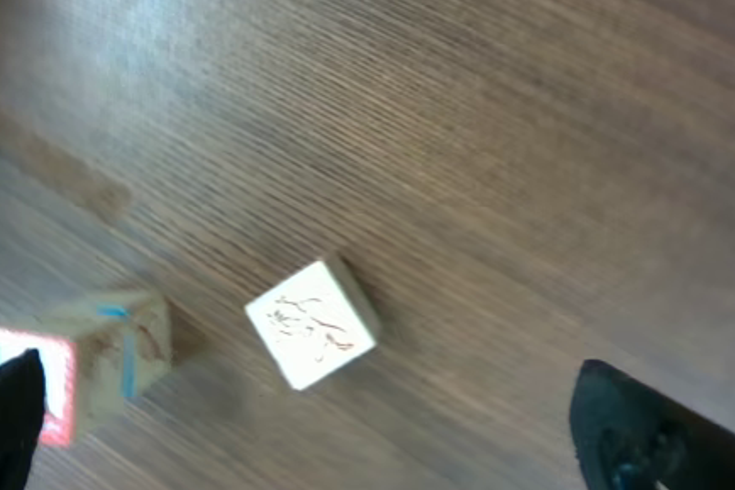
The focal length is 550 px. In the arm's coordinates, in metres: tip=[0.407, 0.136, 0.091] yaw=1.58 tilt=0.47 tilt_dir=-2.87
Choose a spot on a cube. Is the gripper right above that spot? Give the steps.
Cube: pixel (315, 321)
Where the gripper would land: (338, 307)
Offset right in the picture ≈ -0.006 m
Offset up in the picture ≈ -0.004 m
Picture right, in the arm's axes = (cos(yaw), sin(yaw)) = (cos(1.58), sin(1.58)) = (-0.009, 1.000)
Picture up, in the arm's axes = (-sin(yaw), cos(yaw)) = (-1.000, -0.009)
Move = offset right × picture right + offset up × picture up = -0.006 × (-0.009, 1.000) + (-0.004) × (-1.000, -0.009) = (0.004, -0.006) m
Goal = tip + move = (0.407, 0.136) + (0.004, -0.006) = (0.411, 0.130) m
Distance to move = √(0.004² + (-0.006)²) = 0.007 m
Lined up (within 0.02 m)? 0.007 < 0.02, so yes
